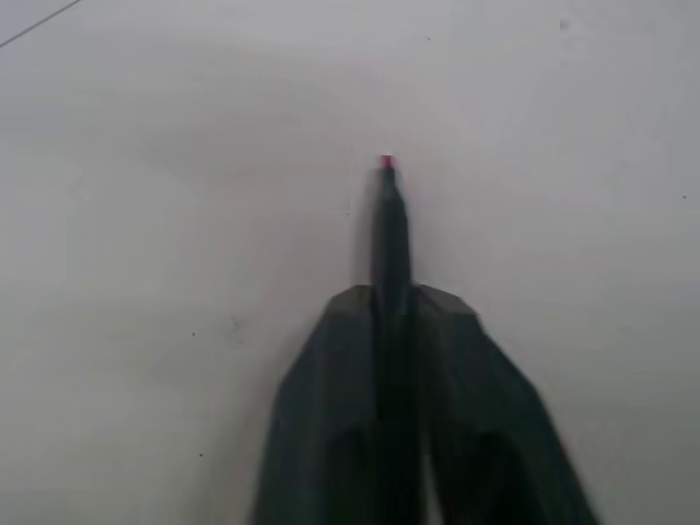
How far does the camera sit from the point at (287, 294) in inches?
approximately 3.9 inches
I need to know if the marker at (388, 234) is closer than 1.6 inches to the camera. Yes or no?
no
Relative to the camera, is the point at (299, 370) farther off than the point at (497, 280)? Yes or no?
no
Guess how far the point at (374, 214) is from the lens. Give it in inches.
approximately 4.2 inches
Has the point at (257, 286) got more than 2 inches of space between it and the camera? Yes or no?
yes
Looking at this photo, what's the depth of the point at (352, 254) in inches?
approximately 4.1 inches
